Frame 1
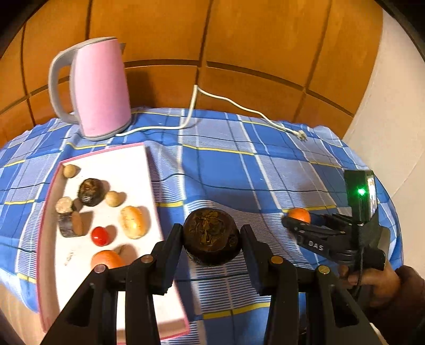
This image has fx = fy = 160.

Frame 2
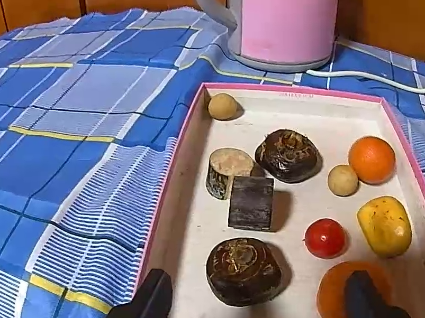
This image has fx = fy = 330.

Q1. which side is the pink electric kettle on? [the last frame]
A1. right

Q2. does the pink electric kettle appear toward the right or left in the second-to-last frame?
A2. left

